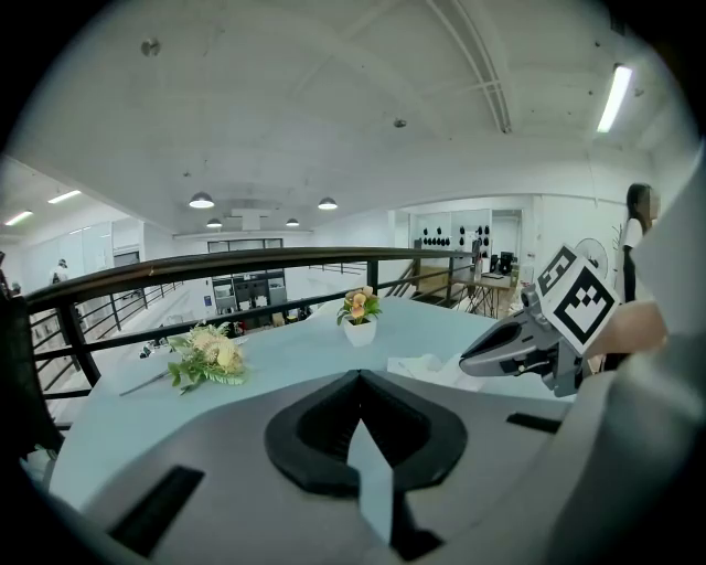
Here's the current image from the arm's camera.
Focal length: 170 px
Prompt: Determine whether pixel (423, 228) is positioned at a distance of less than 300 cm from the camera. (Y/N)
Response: N

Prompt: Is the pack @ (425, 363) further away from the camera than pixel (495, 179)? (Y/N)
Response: N

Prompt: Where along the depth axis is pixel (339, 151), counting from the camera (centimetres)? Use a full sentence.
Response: The camera sees pixel (339, 151) at a depth of 322.5 cm.

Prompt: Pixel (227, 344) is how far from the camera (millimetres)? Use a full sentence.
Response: Pixel (227, 344) lies at roughly 284 mm from the camera.

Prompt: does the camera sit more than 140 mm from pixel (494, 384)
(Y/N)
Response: Y

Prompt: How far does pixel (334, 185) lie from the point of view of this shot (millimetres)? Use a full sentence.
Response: The distance from the camera to pixel (334, 185) is 4771 mm.

